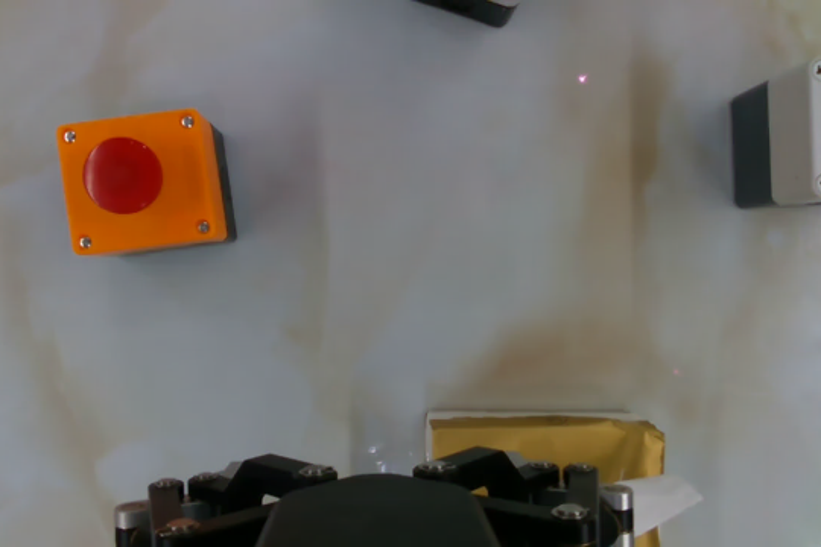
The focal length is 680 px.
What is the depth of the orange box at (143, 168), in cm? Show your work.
Real span ≈ 7.2 cm
Edge pixels: (137, 116), (154, 247)
Span in pixels = sqrt((154 - 137)^2 + (247 - 116)^2) = 132 px
Depth = focal length * real span / span in pixels = 680 * 7.2 / 132 = 37.1 cm
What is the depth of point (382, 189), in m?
0.446
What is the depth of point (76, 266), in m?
0.445
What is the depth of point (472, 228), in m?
0.447
